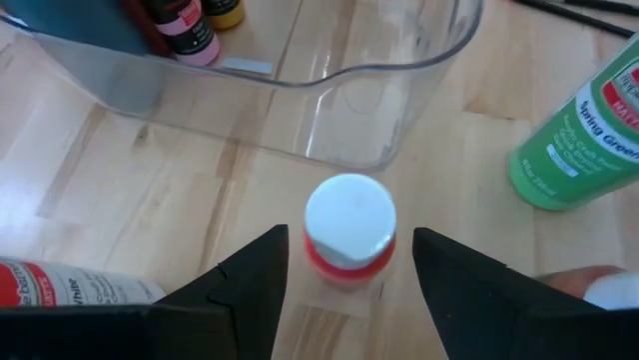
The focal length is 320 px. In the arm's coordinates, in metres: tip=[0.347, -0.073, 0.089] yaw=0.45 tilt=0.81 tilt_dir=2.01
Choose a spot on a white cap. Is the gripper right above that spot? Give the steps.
White cap: pixel (349, 214)
Going straight down, the gripper lands at: (352, 239)
Error right in the picture: about -0.001 m
Error up in the picture: about 0.002 m
Picture right, in the arm's axes = (cos(yaw), sin(yaw)) = (cos(0.45), sin(0.45)) = (0.900, 0.435)
Picture up, in the arm's axes = (-sin(yaw), cos(yaw)) = (-0.435, 0.900)
Move = error right * picture right + error up * picture up = -0.001 * (0.900, 0.435) + 0.002 * (-0.435, 0.900) = (-0.002, 0.001) m
New position = tip + move = (0.347, -0.073) + (-0.002, 0.001) = (0.345, -0.072) m
Distance to move = sqrt((-0.002)^2 + 0.001^2) = 0.002 m
Lined up (within 0.02 m)? 0.002 < 0.02, so yes
